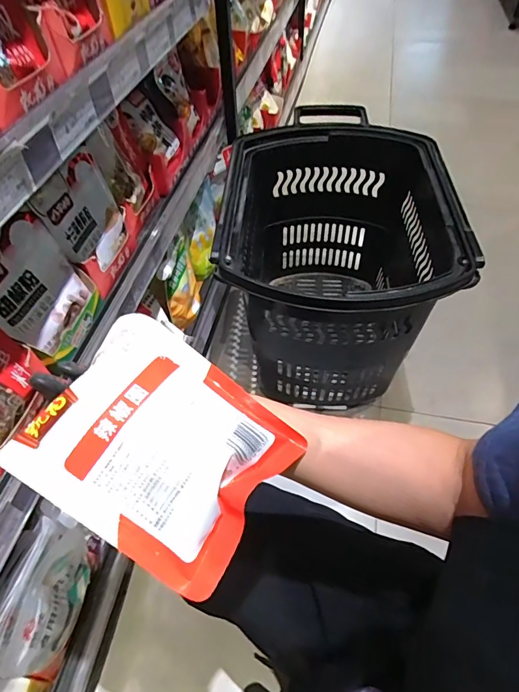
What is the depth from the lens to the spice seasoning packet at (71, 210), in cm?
59.3
